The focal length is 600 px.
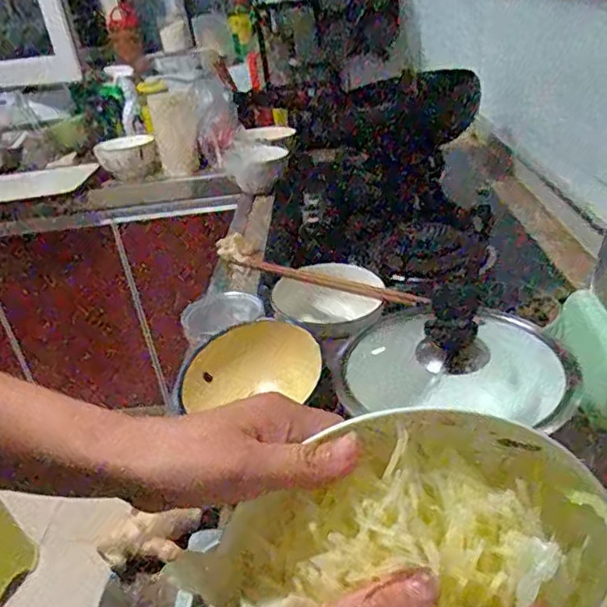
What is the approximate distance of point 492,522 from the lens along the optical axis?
0.813 ft

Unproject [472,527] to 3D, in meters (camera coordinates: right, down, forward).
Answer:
(0.072, 0.096, 0.247)

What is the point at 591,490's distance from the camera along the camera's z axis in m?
0.26

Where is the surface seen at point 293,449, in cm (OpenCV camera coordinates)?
(-0.4, 6.4, 25.4)

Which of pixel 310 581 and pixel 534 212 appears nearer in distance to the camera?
pixel 310 581

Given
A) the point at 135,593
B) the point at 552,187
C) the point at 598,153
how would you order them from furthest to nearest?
the point at 552,187, the point at 598,153, the point at 135,593

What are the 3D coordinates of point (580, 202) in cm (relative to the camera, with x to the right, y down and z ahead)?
(37.3, -13.5, 80.6)

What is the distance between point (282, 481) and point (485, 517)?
3.47 inches

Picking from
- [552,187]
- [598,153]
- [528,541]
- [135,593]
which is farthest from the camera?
[552,187]

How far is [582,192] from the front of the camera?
80.8cm

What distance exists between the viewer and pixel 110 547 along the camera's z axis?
0.45m

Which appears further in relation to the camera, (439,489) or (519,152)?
(519,152)

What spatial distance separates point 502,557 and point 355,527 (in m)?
0.06

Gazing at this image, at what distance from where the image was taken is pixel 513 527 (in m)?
0.25

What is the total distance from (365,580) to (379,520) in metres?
0.03

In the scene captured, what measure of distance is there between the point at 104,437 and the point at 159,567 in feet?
0.73

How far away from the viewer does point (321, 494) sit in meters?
0.25

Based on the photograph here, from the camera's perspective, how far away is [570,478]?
0.26 metres

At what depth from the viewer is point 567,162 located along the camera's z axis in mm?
808

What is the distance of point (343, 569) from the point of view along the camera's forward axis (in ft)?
0.81

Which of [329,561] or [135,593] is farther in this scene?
[135,593]

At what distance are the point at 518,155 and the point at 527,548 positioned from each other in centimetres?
76.6

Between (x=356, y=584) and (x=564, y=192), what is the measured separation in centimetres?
74.0
